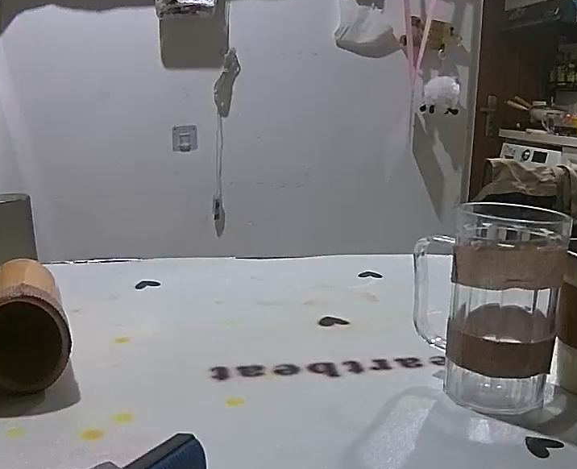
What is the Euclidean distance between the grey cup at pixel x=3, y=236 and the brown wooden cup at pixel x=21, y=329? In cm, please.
11.8 centimetres.
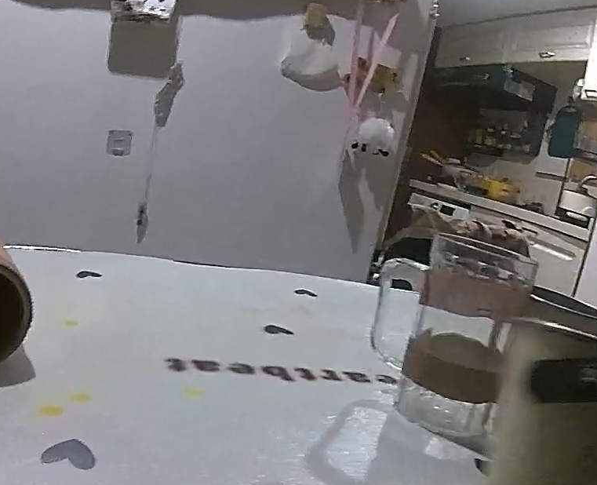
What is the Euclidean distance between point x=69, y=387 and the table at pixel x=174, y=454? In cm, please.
9.8 centimetres.
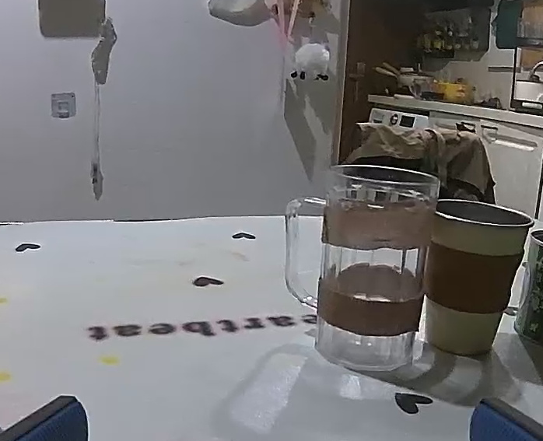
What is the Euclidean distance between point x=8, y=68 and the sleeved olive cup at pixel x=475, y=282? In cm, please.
113.9 centimetres.
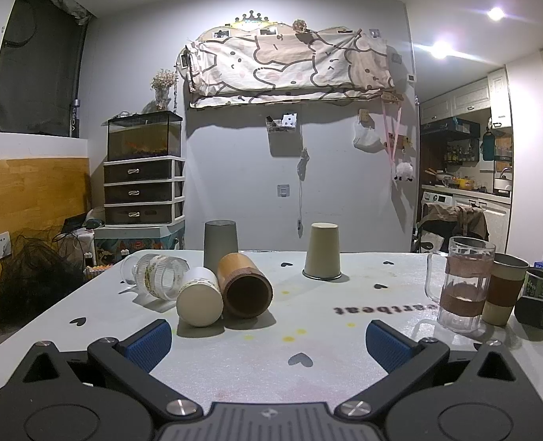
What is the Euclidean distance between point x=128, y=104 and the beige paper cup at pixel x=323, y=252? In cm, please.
127.0 centimetres.
